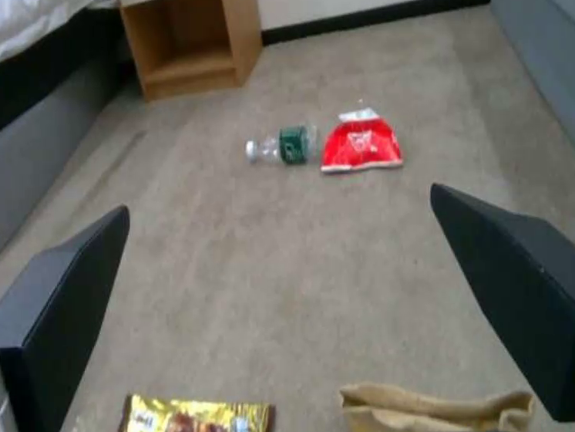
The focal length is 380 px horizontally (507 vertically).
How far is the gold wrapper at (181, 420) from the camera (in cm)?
50.9
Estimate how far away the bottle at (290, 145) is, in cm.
90.4
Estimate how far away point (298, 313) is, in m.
0.585
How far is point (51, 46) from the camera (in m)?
1.127
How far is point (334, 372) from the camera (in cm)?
50.2
